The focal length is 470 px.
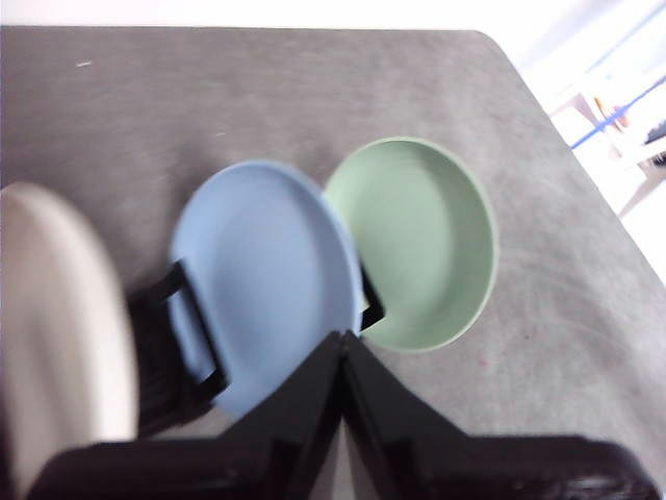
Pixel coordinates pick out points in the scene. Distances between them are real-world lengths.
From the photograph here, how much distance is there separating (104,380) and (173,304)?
20.0 centimetres

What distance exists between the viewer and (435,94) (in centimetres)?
76.9

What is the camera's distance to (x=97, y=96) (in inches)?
19.65

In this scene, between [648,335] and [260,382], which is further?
[648,335]

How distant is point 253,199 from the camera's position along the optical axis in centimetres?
38.3

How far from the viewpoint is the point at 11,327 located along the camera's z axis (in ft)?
1.053

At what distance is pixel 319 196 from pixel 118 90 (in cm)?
32.1

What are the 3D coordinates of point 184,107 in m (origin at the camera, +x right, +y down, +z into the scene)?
(-0.178, -0.163, 0.542)

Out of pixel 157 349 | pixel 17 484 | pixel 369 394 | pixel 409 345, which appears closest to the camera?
pixel 369 394

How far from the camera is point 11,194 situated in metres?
0.283

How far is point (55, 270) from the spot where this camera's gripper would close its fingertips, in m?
0.248

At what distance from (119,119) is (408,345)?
14.82 inches

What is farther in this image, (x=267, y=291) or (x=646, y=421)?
(x=646, y=421)

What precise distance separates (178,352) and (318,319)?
12.9cm

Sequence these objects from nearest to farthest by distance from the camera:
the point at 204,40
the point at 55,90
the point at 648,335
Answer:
the point at 55,90 < the point at 204,40 < the point at 648,335

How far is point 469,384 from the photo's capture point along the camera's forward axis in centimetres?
53.8

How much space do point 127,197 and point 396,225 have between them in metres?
0.264

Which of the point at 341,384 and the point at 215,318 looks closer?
the point at 341,384

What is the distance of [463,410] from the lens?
1.702ft

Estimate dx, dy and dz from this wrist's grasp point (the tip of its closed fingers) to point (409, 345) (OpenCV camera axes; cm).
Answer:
(6.3, 5.8, 31.7)

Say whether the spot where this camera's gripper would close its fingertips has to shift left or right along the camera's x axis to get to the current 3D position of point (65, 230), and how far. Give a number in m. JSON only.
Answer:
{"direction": "left", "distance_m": 0.139}

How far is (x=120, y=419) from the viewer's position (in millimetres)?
231

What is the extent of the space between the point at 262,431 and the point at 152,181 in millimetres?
451

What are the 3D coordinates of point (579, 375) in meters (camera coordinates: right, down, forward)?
(0.310, 0.162, 0.618)

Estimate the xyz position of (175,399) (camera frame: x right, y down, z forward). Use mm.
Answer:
(-134, 121, 385)

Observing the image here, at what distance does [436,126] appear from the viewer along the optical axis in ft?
2.398

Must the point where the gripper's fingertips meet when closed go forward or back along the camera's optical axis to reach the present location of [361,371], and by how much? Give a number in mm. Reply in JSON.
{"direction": "back", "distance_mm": 20}
